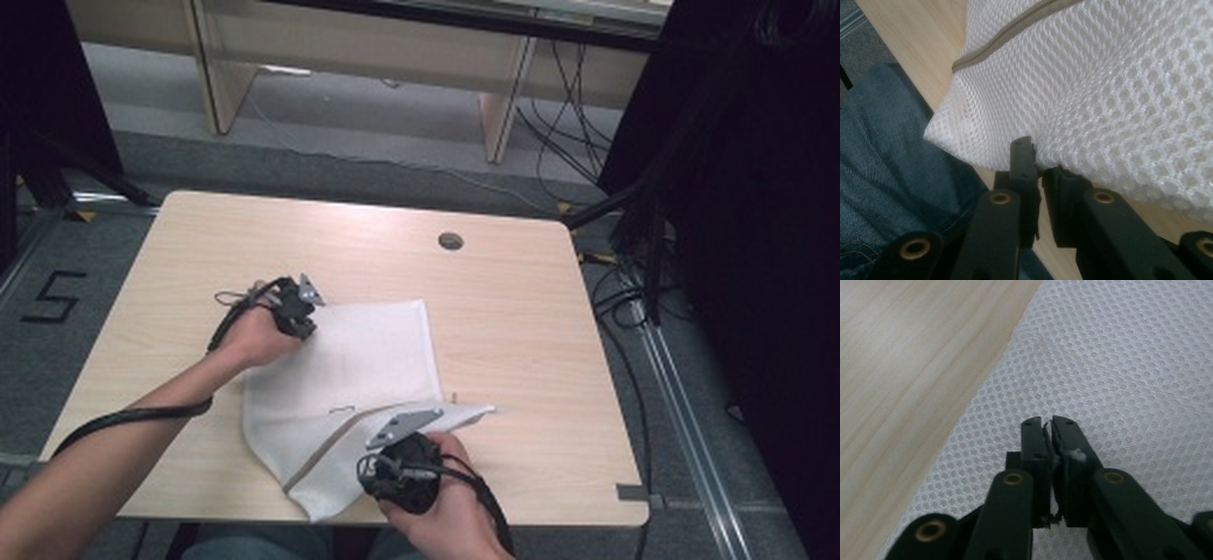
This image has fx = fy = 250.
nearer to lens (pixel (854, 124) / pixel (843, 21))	Pixel (854, 124).
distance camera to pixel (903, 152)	23 centimeters.
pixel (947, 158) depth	24 centimeters.
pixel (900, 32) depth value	20 centimeters.
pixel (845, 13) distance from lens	92 centimeters.
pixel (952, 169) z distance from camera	25 centimeters.
